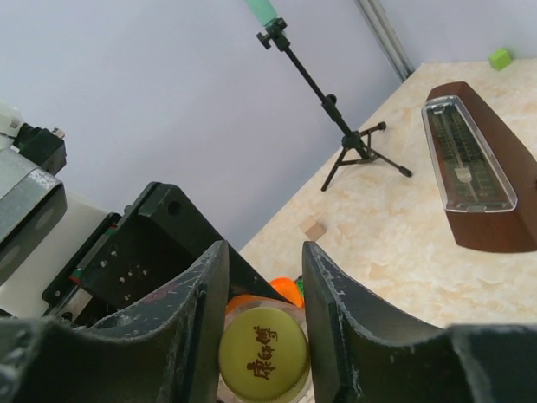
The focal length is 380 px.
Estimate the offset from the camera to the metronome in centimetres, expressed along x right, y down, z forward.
(22.5, -1.9, 38.9)
